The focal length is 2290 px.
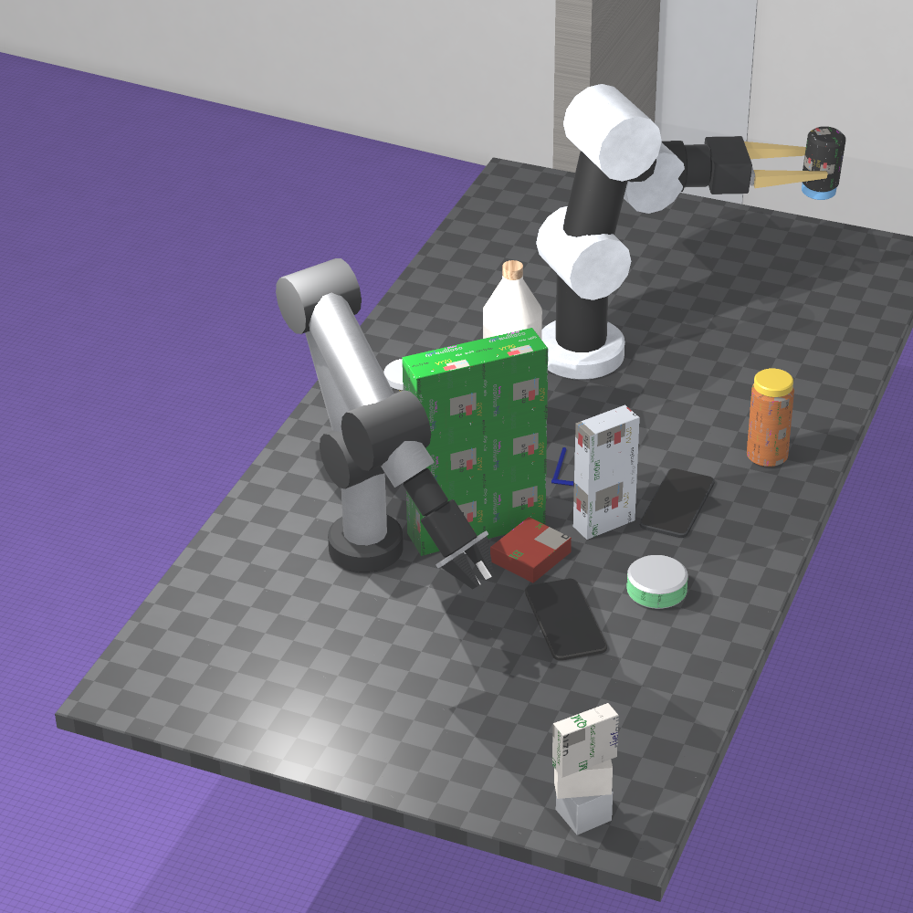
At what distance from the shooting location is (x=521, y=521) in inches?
131.92

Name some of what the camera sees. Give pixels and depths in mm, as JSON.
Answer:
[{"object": "can", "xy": [657, 582], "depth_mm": 3209}, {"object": "box", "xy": [530, 550], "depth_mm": 3279}]

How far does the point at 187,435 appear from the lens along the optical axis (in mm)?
5026

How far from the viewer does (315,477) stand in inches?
136.57

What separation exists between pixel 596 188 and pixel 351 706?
93.5 centimetres

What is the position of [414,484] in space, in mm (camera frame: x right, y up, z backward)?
(-55, -37, -3010)

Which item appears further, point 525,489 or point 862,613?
point 862,613

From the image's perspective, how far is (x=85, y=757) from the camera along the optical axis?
4.220 m

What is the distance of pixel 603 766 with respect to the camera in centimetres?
282.8

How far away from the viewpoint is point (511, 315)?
337.1 centimetres

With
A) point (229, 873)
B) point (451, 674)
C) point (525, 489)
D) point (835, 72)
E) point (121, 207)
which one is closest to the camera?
point (451, 674)

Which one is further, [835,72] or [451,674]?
[835,72]

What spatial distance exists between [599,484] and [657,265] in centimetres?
76.3

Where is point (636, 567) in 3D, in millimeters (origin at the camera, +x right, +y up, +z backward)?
(255, -157, -3235)

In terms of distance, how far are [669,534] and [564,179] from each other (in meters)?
1.050

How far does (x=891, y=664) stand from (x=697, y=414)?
104.2cm

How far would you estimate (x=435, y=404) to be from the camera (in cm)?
316.7

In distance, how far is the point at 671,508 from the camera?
133.34 inches
